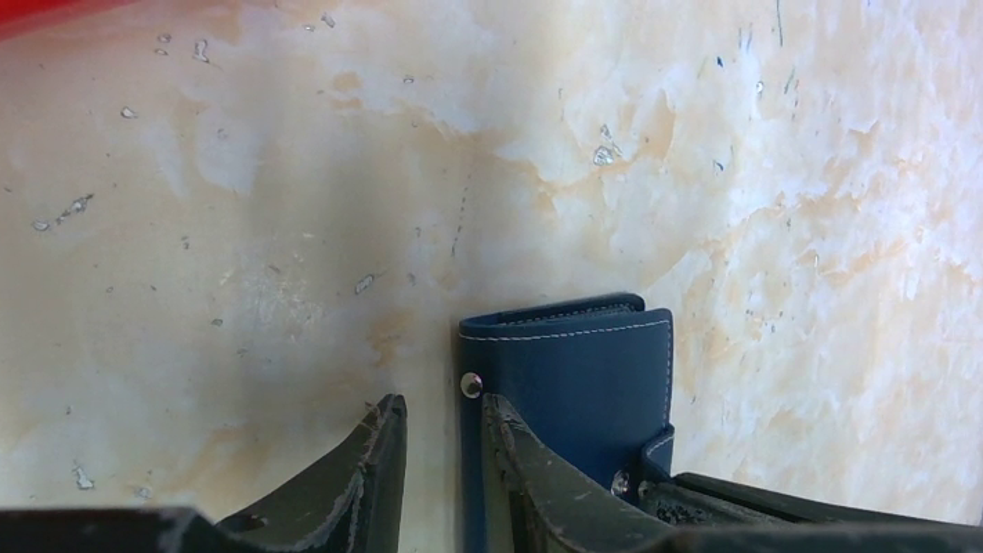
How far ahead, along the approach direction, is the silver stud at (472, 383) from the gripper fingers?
1.0 cm
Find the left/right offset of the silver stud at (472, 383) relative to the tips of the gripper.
0.9 cm to the right
